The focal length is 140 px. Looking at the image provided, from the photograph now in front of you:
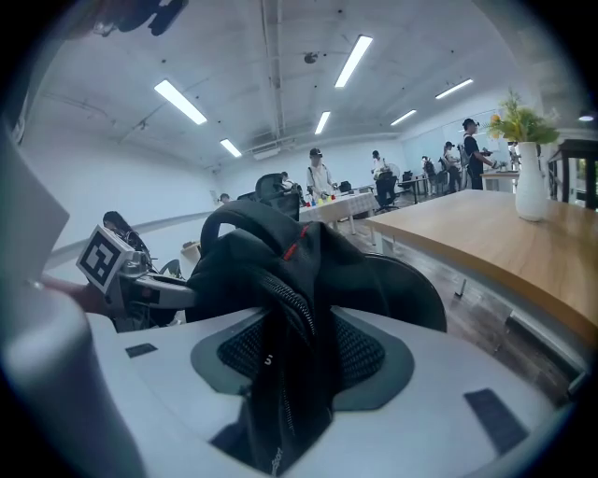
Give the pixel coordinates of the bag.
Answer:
[272,272]

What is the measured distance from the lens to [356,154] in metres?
4.845

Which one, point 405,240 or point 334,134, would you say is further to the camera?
point 334,134

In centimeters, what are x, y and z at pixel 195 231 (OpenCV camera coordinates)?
(-283.3, -19.8, 334.3)

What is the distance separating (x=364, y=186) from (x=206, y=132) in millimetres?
5585

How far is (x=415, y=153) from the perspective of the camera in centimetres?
428.3

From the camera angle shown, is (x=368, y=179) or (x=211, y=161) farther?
(x=368, y=179)

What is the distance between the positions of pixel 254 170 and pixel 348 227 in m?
3.978

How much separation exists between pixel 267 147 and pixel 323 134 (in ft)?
6.832

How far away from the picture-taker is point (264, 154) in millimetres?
4486

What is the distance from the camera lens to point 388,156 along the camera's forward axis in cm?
484.5

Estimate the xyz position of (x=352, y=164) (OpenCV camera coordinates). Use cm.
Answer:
(206.2, -291.0, 495.4)

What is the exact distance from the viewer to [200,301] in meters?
0.163

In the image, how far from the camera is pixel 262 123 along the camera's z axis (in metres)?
3.342

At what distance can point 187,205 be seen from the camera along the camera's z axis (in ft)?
10.305

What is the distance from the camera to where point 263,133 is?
150.84 inches

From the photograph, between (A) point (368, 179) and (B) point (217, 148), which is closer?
(B) point (217, 148)

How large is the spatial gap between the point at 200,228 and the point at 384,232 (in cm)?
446.5
